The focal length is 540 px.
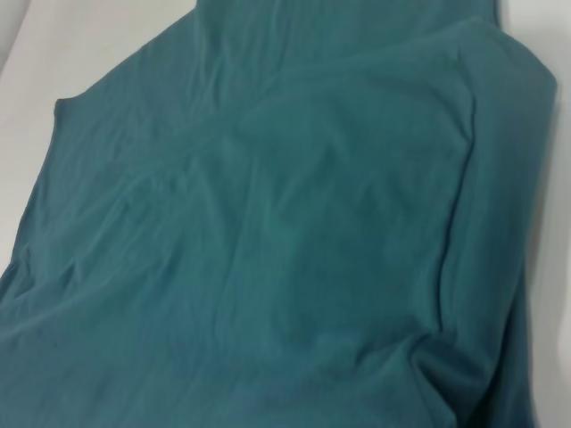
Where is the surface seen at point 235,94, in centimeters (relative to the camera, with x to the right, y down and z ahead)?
(-4.2, -9.1, 40.6)

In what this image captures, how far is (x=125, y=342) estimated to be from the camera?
0.371 m

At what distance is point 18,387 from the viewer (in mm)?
451

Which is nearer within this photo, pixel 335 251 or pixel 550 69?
pixel 550 69

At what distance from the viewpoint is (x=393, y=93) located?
293 millimetres

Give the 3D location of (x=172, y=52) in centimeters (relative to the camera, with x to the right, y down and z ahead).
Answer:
(-11.2, -15.5, 51.4)

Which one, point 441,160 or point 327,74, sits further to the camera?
point 327,74

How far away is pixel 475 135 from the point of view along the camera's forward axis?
9.77 inches

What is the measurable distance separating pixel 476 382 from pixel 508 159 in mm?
94

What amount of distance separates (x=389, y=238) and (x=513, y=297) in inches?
2.51

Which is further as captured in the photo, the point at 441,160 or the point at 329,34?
the point at 329,34

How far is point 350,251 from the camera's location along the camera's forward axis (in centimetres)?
27.0

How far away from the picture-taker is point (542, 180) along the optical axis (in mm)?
222

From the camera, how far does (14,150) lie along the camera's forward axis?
29.47 inches

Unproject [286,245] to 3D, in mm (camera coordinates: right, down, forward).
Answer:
(-2, 16, 296)

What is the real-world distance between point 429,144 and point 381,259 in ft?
0.200

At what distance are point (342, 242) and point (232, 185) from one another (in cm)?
10.8

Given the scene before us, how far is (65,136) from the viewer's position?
611 mm

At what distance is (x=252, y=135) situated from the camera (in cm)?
36.3

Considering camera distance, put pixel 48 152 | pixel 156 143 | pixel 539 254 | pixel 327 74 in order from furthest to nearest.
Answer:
pixel 48 152 → pixel 156 143 → pixel 327 74 → pixel 539 254

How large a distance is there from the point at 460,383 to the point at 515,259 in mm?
54

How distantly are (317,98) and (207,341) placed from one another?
0.525 ft

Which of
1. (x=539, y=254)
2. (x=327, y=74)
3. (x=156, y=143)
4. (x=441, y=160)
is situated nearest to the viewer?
(x=539, y=254)
